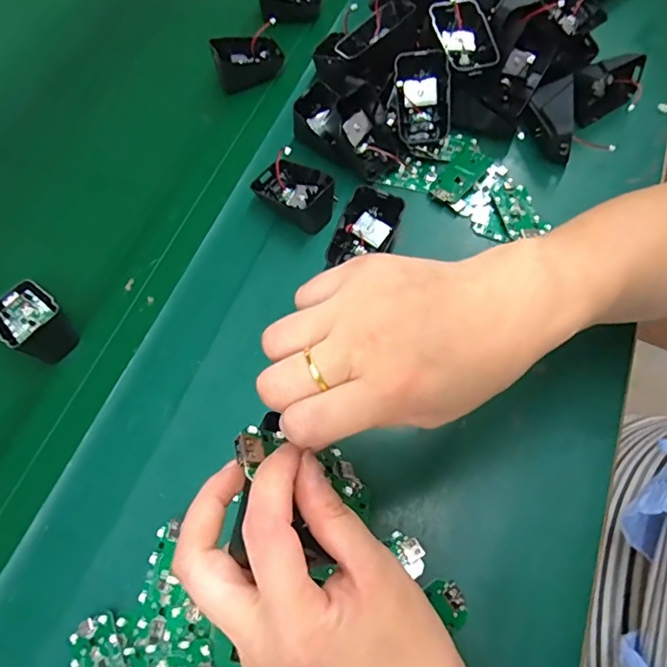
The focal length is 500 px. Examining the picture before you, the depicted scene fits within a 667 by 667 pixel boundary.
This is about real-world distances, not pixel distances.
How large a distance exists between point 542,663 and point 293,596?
20.2 cm

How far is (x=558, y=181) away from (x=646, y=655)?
357mm

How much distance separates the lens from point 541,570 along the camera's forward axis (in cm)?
30.7

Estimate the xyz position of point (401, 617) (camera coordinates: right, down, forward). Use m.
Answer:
(0.025, 0.104, 0.185)

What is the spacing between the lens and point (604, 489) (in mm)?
329

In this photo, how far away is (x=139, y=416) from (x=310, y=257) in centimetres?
17.9

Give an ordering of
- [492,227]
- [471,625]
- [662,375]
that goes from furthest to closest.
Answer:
[662,375] → [492,227] → [471,625]

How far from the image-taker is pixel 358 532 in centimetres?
20.4

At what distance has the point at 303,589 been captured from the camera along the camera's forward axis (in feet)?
0.573

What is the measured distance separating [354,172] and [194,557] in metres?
0.341

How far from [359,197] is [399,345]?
0.768 feet

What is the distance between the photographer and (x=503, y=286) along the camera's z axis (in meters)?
0.211

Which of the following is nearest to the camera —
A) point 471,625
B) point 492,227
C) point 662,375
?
point 471,625

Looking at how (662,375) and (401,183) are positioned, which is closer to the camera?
(401,183)

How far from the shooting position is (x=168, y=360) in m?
0.382

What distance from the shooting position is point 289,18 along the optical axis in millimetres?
551

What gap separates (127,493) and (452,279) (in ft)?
0.872

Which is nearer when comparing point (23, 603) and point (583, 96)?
point (23, 603)

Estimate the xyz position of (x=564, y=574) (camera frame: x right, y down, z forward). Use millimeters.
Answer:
(140, 147, 305)

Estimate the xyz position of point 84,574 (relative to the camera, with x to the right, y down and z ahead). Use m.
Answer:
(-0.158, 0.153, 0.320)

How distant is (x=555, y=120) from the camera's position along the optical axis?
42.3 cm

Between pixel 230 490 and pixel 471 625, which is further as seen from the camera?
pixel 471 625

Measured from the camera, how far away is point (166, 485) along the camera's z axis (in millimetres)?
346
